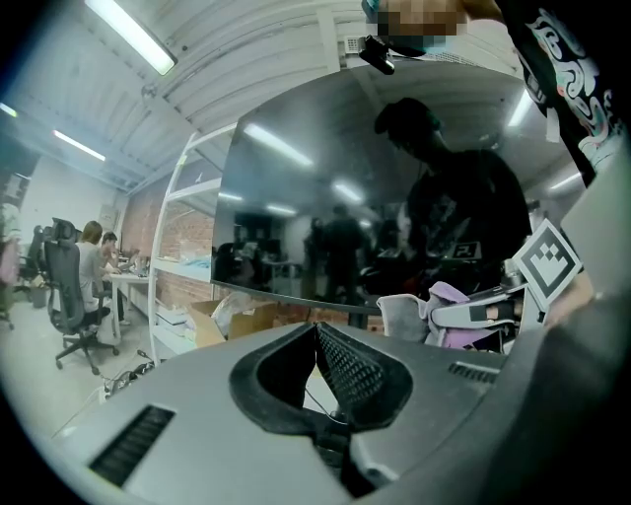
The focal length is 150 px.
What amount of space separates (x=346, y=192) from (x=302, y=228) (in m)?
0.127

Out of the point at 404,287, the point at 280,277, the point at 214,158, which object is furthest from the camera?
the point at 214,158

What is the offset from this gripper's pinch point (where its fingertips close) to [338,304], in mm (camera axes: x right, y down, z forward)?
(43, 61, 184)

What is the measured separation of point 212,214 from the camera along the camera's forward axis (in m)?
1.055

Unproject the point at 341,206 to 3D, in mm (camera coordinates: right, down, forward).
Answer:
(60, -92, 311)

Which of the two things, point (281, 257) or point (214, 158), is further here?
point (214, 158)

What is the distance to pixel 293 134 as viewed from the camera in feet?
1.234

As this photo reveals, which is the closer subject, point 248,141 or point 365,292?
point 365,292

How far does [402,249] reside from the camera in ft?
0.865

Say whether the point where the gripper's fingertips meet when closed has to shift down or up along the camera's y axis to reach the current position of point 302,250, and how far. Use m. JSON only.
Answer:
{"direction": "up", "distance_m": 0.052}

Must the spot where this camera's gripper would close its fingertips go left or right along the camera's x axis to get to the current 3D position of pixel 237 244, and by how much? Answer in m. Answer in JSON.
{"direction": "left", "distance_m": 0.237}

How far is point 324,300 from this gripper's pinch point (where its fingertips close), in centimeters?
20.3

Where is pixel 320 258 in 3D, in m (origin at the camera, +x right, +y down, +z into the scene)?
(0.015, 0.021, 0.317)

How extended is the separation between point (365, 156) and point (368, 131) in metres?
0.084

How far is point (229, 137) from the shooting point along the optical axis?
2.568 ft

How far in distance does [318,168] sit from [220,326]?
650 millimetres

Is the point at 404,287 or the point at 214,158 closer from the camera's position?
the point at 404,287

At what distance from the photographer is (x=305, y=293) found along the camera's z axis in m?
0.322

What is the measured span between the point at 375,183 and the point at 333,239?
151 mm

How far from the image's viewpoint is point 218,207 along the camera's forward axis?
1.540ft

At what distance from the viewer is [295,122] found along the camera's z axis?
38.0 centimetres

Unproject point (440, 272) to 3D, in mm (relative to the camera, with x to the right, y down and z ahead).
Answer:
(243, 45, 234)

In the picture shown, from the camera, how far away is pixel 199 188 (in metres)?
0.651

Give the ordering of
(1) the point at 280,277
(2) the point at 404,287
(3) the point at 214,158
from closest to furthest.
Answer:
(2) the point at 404,287, (1) the point at 280,277, (3) the point at 214,158

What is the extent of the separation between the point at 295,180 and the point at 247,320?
0.602 meters

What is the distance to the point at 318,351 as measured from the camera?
0.098 metres

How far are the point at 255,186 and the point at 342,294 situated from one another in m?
0.377
